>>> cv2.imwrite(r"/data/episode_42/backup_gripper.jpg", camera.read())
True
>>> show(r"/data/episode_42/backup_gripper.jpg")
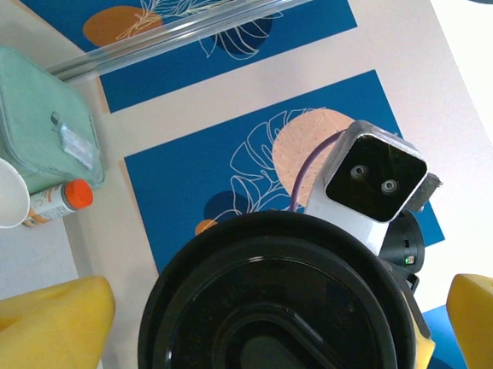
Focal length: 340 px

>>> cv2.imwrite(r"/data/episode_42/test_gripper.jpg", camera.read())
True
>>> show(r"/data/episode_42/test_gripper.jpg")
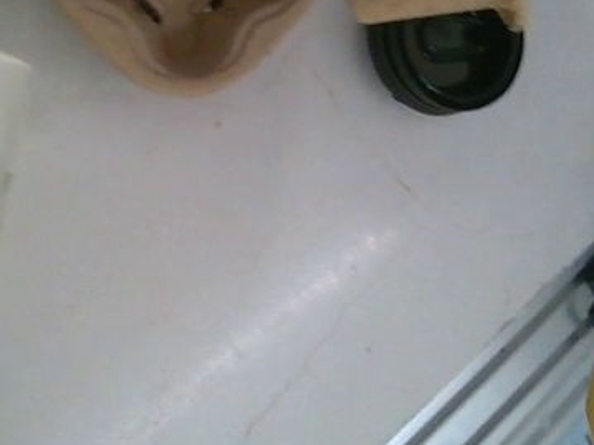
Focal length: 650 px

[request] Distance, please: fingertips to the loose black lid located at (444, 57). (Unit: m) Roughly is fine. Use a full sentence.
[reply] The loose black lid located at (444, 57) sits 0.32 metres from the gripper's fingertips.
